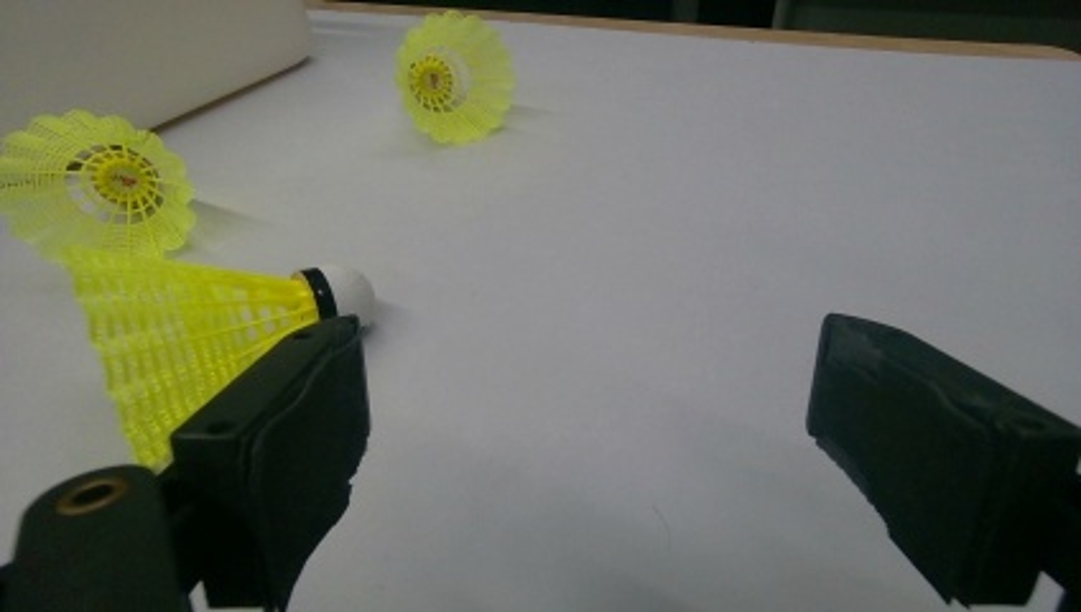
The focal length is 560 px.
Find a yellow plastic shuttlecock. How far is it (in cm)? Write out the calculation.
Location: (455, 70)
Edge pixels: (403, 94), (507, 59)
Size in the image = sqrt((507 - 403)^2 + (94 - 59)^2) = 110 px
Real size ≈ 6.0 cm
Depth = focal length * real size / size in the image = 560 * 6.0 / 110 = 30.5 cm
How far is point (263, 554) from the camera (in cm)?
6.1
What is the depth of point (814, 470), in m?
0.145
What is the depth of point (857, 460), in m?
0.085
